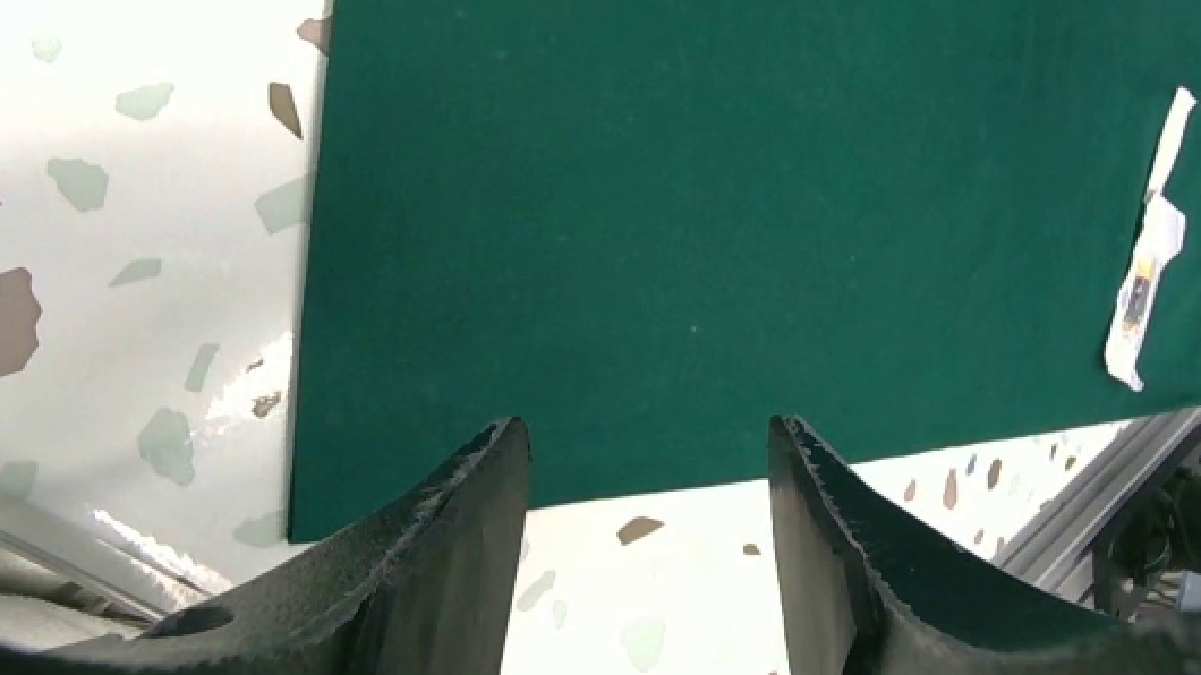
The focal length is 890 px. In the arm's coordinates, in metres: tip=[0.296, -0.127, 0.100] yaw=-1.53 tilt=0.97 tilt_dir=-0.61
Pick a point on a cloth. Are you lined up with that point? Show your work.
Cloth: pixel (762, 57)
Going straight down, the gripper lands at: (416, 345)
Offset right in the image ≈ 0.119 m
Offset up in the image ≈ 0.078 m
Image right, in the arm's axes = (cos(yaw), sin(yaw)) = (cos(-1.53), sin(-1.53)) = (0.041, -0.999)
Image up, in the arm's axes = (-sin(yaw), cos(yaw)) = (0.999, 0.041)
Move = offset right × image right + offset up × image up = 0.119 × (0.041, -0.999) + 0.078 × (0.999, 0.041) = (0.083, -0.116) m
New position = tip + move = (0.296, -0.127) + (0.083, -0.116) = (0.379, -0.243) m
Distance to move = √(0.083² + (-0.116)²) = 0.143 m
Lined up (within 0.02 m)? 0.143 ≥ 0.02, so no
